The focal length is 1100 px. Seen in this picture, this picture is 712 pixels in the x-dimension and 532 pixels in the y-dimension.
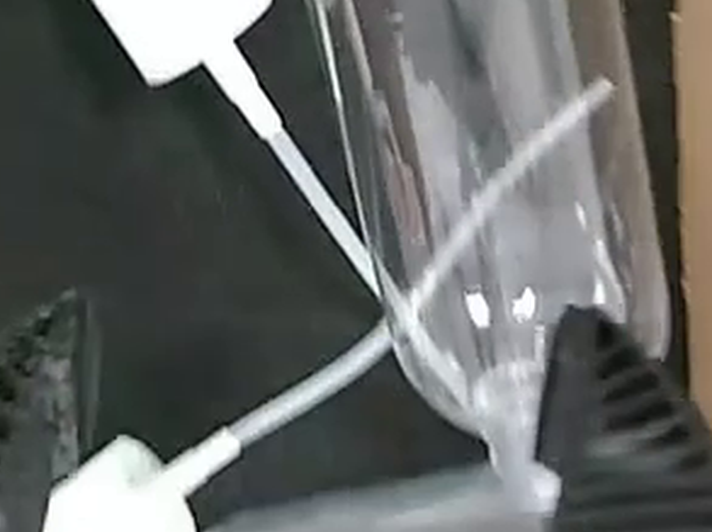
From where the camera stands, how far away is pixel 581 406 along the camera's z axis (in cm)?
11.2

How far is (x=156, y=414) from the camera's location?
0.201 meters

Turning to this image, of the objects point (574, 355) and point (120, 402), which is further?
point (120, 402)

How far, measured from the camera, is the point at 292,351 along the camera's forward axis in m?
0.201

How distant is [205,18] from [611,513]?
9.3 cm

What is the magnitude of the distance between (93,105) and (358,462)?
0.275 feet

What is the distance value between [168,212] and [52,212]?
0.020 metres

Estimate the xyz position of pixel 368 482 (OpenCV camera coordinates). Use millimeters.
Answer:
(2, 41, 214)

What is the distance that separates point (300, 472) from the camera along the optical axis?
211mm

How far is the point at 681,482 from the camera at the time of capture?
0.103 m

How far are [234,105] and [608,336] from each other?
0.083 m

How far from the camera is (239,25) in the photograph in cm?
16.3

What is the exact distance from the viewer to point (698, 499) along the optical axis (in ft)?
0.332

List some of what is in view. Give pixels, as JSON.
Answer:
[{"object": "larger clear bottle", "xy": [484, 110]}]

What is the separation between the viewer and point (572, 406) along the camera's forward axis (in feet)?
0.370

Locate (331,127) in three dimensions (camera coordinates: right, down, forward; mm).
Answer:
(-4, -24, 188)
